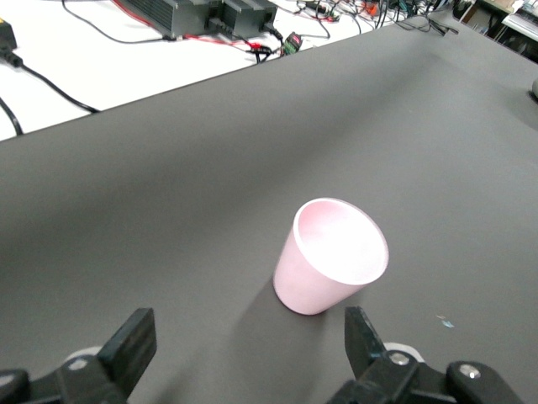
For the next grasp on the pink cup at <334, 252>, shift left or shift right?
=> right
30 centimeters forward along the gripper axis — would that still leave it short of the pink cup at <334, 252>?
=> no
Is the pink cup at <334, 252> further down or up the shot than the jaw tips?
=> up
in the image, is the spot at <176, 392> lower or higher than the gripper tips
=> lower
